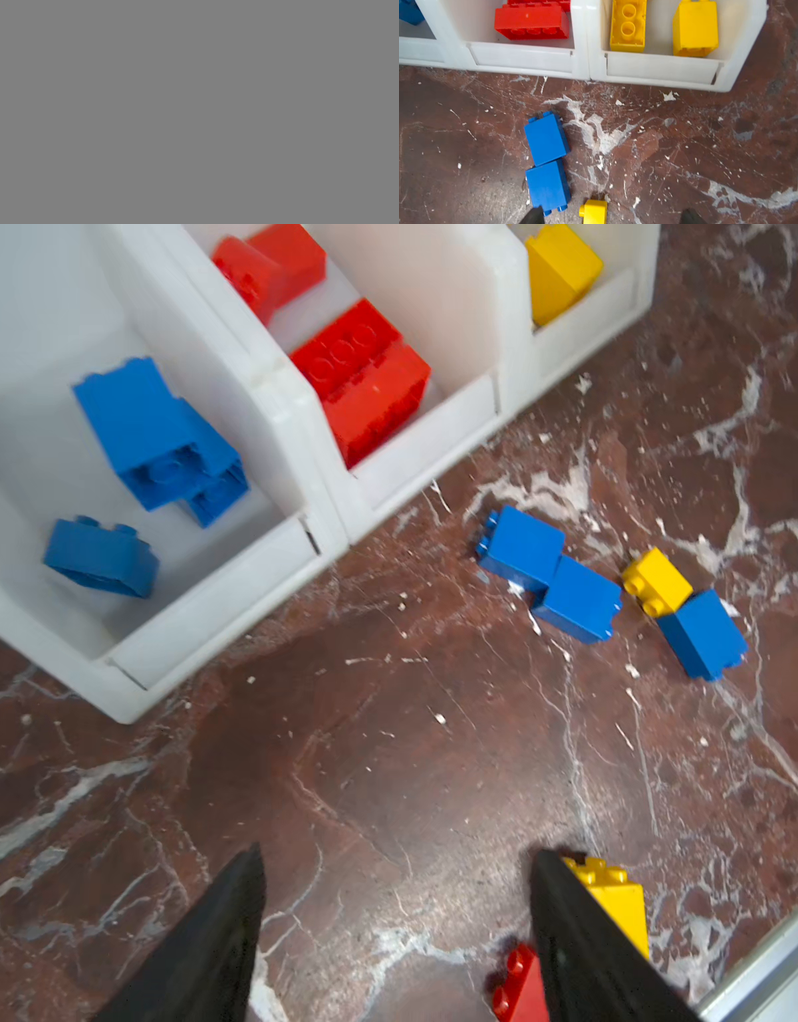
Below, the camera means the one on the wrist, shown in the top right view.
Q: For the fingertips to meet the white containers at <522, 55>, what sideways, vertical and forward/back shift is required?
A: Left 7.3 cm / up 2.3 cm / forward 12.8 cm.
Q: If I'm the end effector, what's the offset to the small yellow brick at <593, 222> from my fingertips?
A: Left 1.2 cm / down 10.3 cm / forward 6.9 cm.
